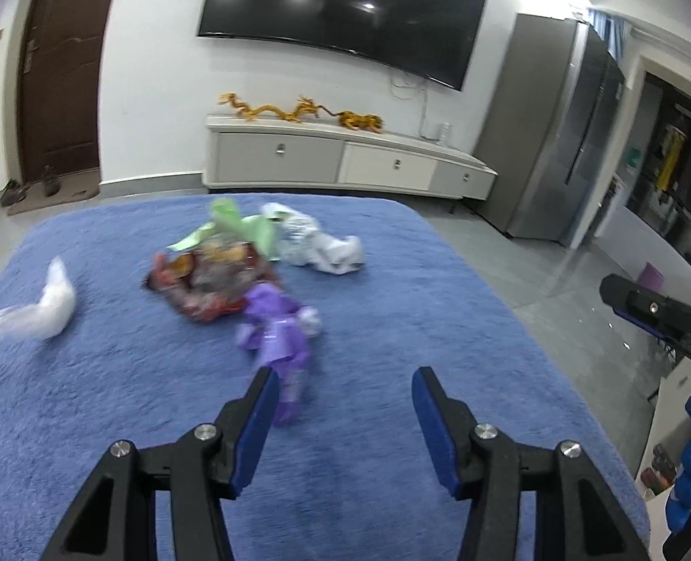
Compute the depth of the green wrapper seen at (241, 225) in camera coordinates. Estimated at 26.0 cm.
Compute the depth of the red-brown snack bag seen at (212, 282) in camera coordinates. Estimated at 21.5 cm.
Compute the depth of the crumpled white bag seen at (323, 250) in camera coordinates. Estimated at 27.9 cm.
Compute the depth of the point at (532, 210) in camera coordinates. Estimated at 181.0 cm.
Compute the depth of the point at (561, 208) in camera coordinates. Estimated at 196.1 cm.
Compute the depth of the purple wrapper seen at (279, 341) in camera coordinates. Estimated at 17.4 cm.
